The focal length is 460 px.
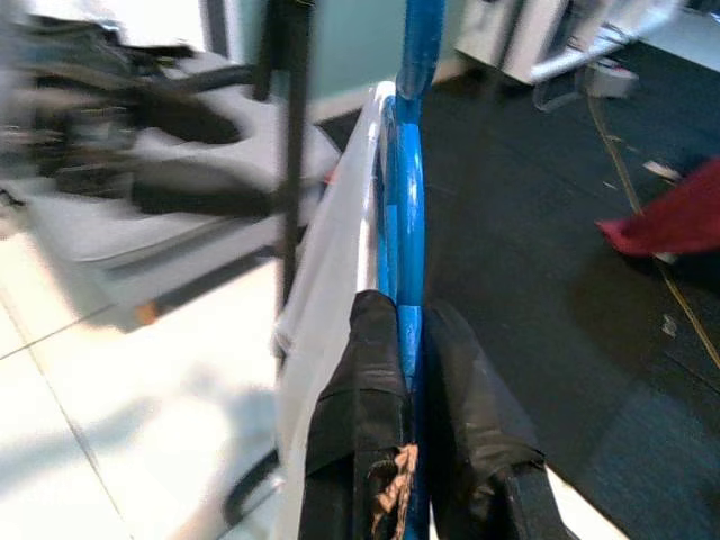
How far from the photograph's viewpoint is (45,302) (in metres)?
0.975

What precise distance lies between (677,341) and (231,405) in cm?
103.5

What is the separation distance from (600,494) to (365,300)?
961mm

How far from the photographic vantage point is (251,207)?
0.202 metres

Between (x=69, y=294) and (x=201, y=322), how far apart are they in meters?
0.301

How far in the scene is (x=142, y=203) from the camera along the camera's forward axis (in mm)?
175

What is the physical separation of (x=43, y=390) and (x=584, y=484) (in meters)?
1.031

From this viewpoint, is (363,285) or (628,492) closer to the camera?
(363,285)

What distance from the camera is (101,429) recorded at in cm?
83.3

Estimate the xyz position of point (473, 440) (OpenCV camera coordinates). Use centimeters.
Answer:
(1.5, 2.4, 6.3)

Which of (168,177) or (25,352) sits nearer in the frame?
(168,177)

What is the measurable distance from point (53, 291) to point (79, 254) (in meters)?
0.408

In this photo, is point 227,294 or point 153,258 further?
point 227,294

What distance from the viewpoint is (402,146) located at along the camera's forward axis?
110 mm

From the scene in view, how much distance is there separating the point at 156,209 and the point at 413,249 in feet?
0.413

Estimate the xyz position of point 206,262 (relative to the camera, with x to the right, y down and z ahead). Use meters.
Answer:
(-0.304, -0.006, 0.895)

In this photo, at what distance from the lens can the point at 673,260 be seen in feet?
4.178

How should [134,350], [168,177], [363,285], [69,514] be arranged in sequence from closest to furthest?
[363,285] < [168,177] < [69,514] < [134,350]

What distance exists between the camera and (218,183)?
188 mm

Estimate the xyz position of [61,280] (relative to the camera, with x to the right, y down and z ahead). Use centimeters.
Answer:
(-67.4, 3.4, 101.9)

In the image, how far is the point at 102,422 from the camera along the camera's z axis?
84.1 cm

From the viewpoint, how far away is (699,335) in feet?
3.626

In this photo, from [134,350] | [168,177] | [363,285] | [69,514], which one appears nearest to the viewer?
[363,285]
